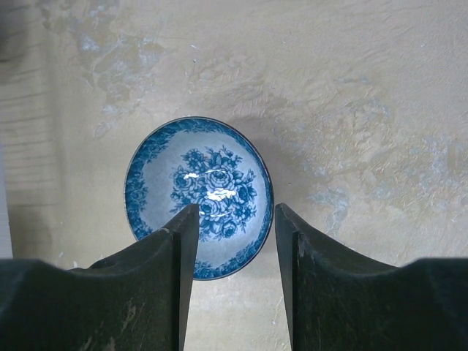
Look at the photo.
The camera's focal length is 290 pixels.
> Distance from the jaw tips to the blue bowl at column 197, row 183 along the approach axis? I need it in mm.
roughly 75 millimeters
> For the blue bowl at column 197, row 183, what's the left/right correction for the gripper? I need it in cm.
3.5 centimeters to the left
